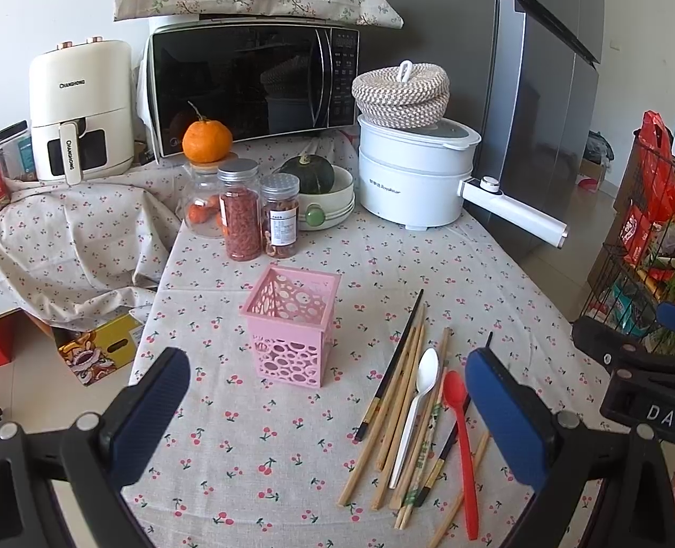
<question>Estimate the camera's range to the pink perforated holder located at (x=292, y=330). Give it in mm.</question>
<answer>Looks like 274 mm.</answer>
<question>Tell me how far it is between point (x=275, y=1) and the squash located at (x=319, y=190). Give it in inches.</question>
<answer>Straight line: 15.2 in.</answer>
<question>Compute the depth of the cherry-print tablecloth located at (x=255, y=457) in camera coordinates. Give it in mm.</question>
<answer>Maybe 260 mm.</answer>
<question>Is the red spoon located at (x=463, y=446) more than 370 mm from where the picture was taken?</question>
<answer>No.</answer>
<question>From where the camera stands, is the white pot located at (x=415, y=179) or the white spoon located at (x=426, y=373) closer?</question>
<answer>The nearer one is the white spoon.</answer>
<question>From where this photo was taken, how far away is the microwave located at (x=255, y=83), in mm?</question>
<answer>549 mm.</answer>
